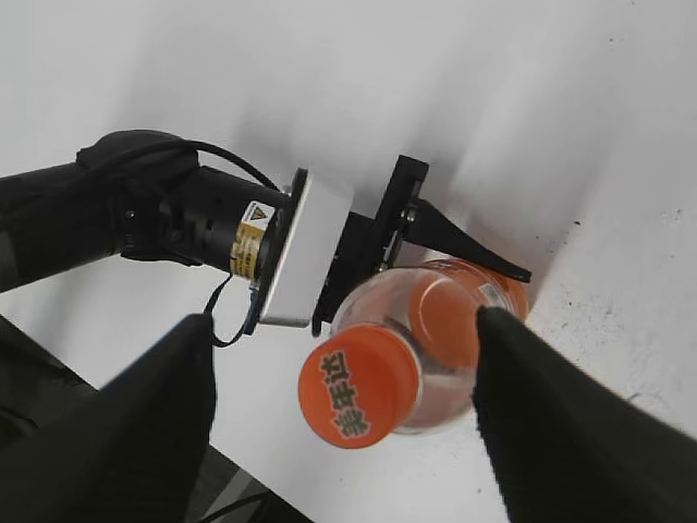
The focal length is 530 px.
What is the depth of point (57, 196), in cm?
27.3
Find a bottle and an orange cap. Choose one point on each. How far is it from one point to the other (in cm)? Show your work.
Bottle: at (395, 367), depth ≈ 14.1 cm
Orange cap: at (359, 378), depth ≈ 14.0 cm
Offset across the image ≈ 1.0 cm
Depth offset = 14.1 - 14.0 = 0.1 cm
Total distance = √(offset across the image² + depth offset²) = √(1.0² + 0.1²) = 1.0 cm
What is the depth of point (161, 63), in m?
0.464
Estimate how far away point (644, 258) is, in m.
0.323
